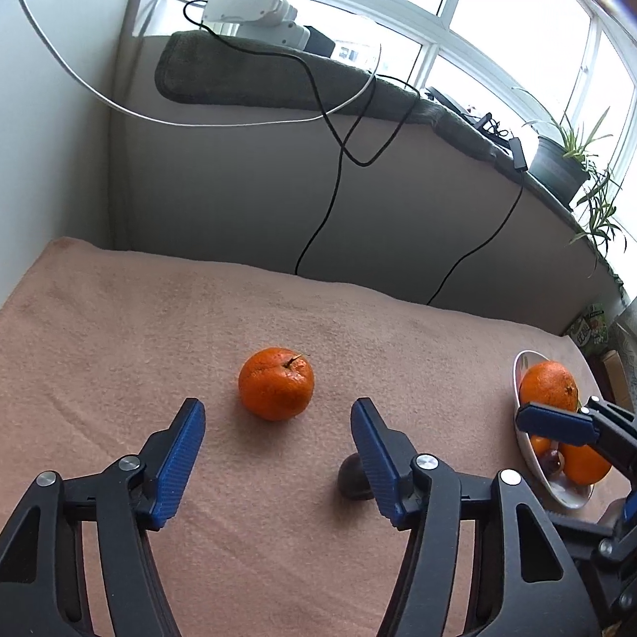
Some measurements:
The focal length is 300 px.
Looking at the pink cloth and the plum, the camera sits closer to the plum.
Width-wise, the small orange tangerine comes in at 40 mm.
